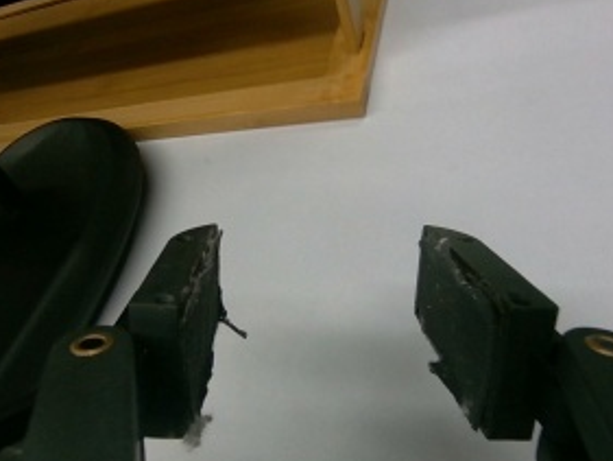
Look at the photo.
<question>Judging from the image, how far is pixel 169,108 from pixel 409,387? In mm, please. Digits only.</question>
<answer>181</answer>
<question>Judging from the image, how far is pixel 241,191 from pixel 428,451? In mm, please. Digits only.</question>
<answer>121</answer>
<question>Judging from the image, how far is pixel 481,123 from pixel 376,110? In mm, please. Digits only.</question>
<answer>44</answer>
<question>Compute the depth of pixel 520,182 in camera coordinates. In mm, please. Digits only.</question>
<answer>162</answer>
<question>Which has the larger depth value, pixel 376,110 or pixel 169,108?</question>
<answer>pixel 169,108</answer>
<question>Please report the distance between the lens and pixel 481,123. In mm, please. Digits only.</question>
<answer>185</answer>
<question>Can you tell how far pixel 241,191 is from the camera? In mm, please. Digits only.</question>
<answer>198</answer>
